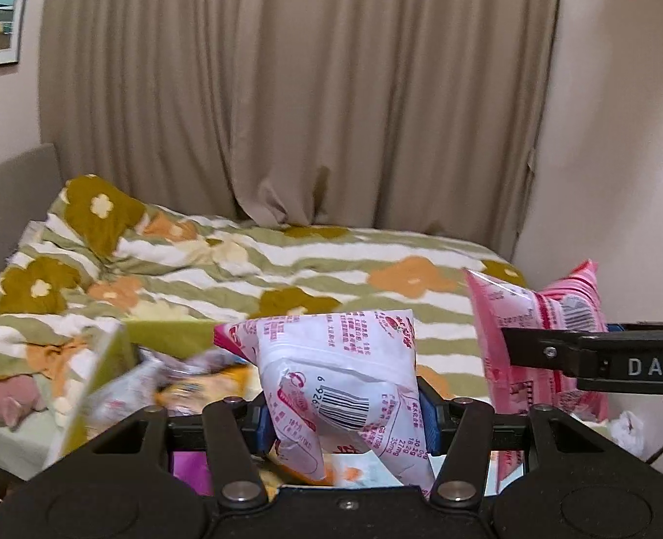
Prompt: What depth would a depth sensor at the camera report for the white snack packet located at (340, 379)? In millimeters, please. Reply in plain English.
Response: The distance between the camera and the white snack packet located at (340, 379) comes out to 115 mm.

Prompt: In three-dimensional space, how far apart are the surface at (319, 235) and the white snack packet located at (340, 379)? In millimeters, please. Reply in plain English.
Response: Going straight from the surface at (319, 235) to the white snack packet located at (340, 379) covers 1180 mm.

Prompt: How far back from the lens is the surface at (466, 303)? In millimeters, please. Reply in plain English.
Response: The surface at (466, 303) lies at roughly 1018 mm from the camera.

Prompt: Depth reading at the surface at (453, 422)? In millimeters, please. Reply in plain English.
Response: In camera coordinates, the surface at (453, 422) has a depth of 101 mm.

